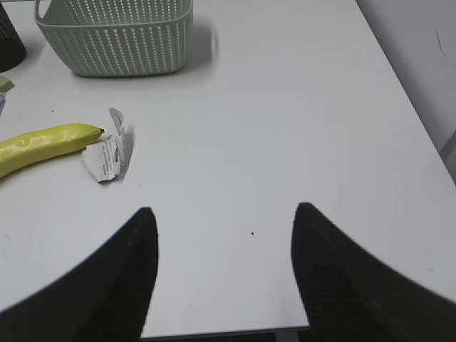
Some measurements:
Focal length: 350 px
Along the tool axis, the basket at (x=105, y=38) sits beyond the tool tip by 38.4 cm.
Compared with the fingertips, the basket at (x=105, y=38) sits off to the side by 14.9 cm to the left.
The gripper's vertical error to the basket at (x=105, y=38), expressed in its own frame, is 2.5 cm up.
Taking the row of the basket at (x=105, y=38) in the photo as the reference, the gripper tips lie below it.
